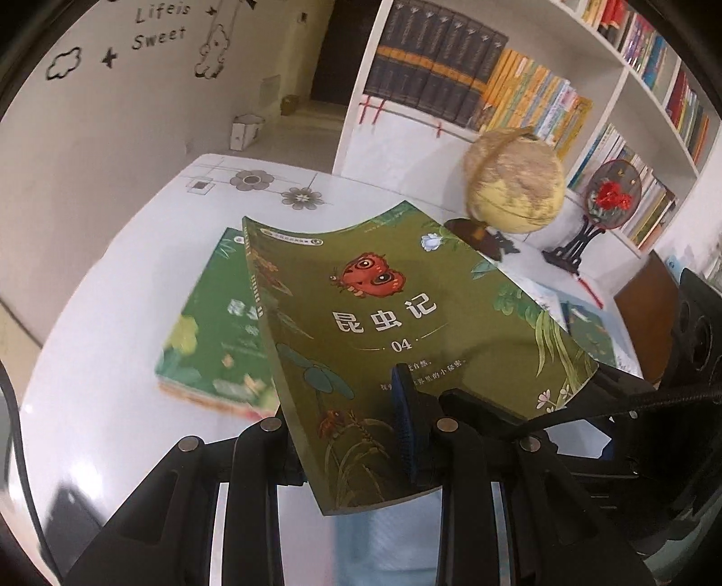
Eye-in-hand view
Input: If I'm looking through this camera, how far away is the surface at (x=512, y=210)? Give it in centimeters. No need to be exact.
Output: It's about 35 centimeters away.
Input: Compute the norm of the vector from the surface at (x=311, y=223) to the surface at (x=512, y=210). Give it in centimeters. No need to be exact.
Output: Somewhere around 31 centimeters.
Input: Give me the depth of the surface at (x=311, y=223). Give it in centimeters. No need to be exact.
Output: I'd say 42 centimeters.
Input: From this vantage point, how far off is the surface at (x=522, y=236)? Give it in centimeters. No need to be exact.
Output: Around 58 centimeters.
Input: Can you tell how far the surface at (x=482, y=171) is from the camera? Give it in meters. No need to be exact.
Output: It's 0.34 meters away.
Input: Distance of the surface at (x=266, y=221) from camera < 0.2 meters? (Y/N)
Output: N
